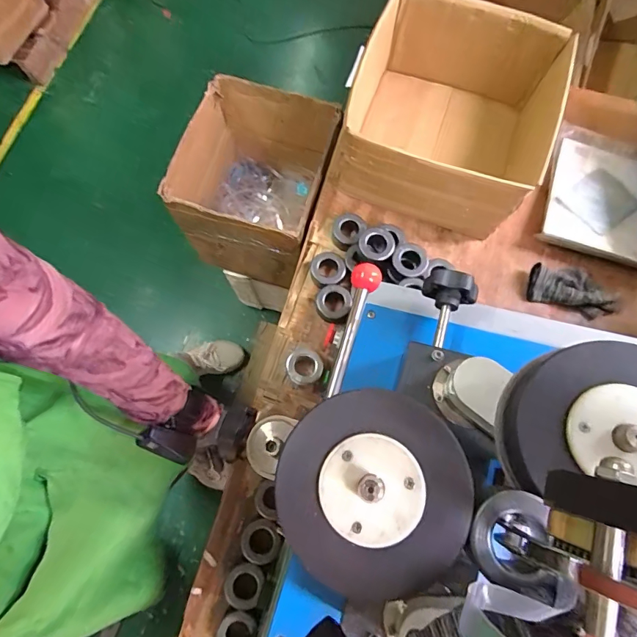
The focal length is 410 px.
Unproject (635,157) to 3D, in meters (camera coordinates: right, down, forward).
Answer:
(0.625, -0.318, 0.815)

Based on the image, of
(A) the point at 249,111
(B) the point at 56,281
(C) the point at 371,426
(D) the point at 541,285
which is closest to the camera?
(C) the point at 371,426

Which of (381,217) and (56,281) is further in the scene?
(381,217)

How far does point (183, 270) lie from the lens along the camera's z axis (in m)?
1.45

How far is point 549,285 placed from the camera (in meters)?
0.74

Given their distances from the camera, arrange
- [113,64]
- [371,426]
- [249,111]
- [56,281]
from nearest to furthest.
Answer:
[371,426] → [56,281] → [249,111] → [113,64]

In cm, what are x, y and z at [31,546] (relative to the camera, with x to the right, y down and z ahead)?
(-27.3, 21.6, 39.2)

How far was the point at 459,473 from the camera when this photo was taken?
0.28 metres

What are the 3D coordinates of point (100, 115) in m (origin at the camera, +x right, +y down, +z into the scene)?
(-0.835, -0.776, 1.578)

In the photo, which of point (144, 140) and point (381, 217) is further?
point (144, 140)

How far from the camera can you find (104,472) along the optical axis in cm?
51.5

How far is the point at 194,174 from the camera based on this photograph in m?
0.85

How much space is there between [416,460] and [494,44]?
77.7 cm

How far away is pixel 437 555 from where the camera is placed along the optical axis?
0.889ft

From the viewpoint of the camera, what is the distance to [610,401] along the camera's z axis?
0.28 m

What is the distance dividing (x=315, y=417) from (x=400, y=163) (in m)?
0.48

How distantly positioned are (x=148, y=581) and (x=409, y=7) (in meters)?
1.09

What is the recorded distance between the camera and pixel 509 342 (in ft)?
1.68

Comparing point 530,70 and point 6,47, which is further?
point 6,47

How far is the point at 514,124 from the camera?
0.86 meters

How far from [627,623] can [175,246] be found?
1481 mm

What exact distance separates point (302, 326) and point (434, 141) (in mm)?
556

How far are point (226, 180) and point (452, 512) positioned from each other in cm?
100.0
